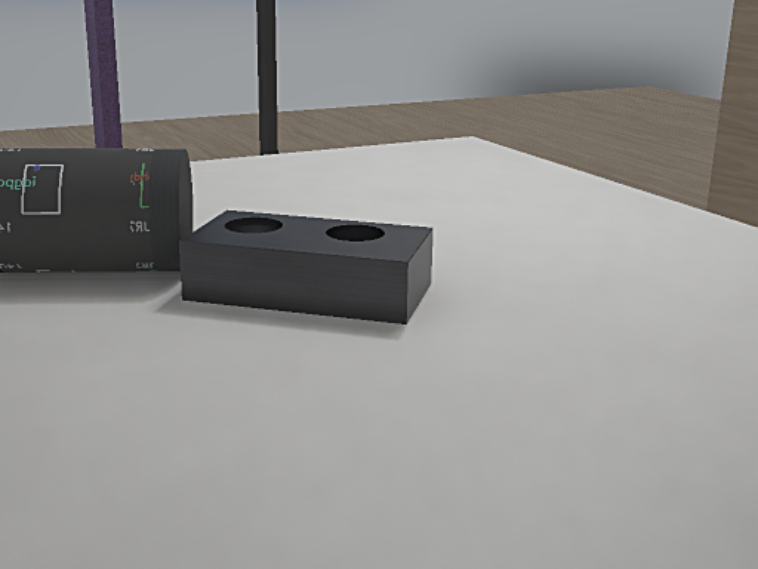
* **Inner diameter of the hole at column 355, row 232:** 3 cm
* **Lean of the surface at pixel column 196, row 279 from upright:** 0 deg
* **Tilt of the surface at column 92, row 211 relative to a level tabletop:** 76 deg
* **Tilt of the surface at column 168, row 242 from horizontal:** 75 deg
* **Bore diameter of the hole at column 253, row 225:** 3 cm
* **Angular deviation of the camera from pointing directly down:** 71 deg
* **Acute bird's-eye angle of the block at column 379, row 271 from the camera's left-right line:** 14 deg
